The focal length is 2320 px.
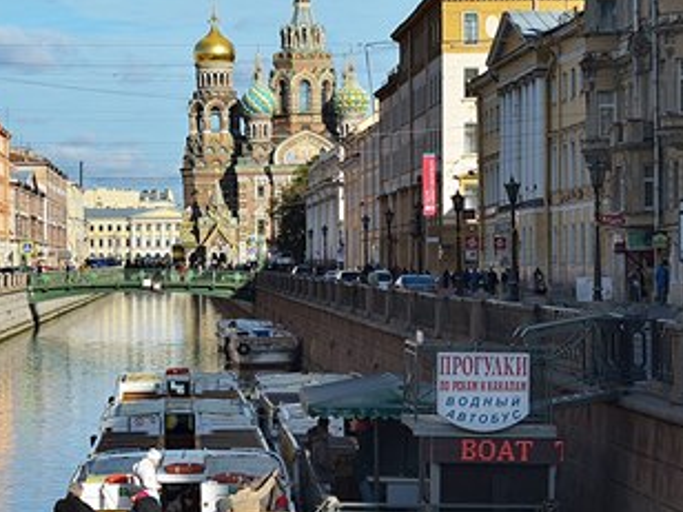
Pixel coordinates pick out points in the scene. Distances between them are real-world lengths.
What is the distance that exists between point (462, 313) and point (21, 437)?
51.2ft

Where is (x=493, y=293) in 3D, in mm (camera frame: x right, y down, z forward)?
(4824, 1202, 74134)

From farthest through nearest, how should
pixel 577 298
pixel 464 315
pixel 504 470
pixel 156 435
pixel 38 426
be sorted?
pixel 577 298 → pixel 38 426 → pixel 464 315 → pixel 156 435 → pixel 504 470

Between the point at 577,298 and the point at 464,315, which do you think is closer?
the point at 464,315

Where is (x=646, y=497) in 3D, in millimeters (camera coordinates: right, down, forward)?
(3621, 2875, 27755)

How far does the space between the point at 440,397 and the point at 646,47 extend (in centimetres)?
4547

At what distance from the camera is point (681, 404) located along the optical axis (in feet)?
89.2

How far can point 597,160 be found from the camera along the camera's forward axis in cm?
6047

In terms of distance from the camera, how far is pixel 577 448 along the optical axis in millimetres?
32436

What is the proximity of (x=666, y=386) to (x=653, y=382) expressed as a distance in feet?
2.11

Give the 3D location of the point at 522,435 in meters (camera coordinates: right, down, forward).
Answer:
(2.29, 2.27, 29.48)

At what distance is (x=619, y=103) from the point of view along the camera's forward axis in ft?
258

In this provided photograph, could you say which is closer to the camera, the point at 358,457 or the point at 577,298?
the point at 358,457

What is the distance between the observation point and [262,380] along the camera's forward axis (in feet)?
177

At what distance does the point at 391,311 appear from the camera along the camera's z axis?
6332 centimetres

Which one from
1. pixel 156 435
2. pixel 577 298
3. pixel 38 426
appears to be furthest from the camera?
pixel 577 298

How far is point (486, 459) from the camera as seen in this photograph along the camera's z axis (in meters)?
29.3

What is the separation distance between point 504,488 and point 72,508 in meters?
5.54

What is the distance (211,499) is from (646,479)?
20.3 feet

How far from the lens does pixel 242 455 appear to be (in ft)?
106

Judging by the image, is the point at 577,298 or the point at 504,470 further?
the point at 577,298

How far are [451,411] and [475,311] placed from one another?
14.6 meters

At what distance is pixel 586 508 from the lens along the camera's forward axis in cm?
3123
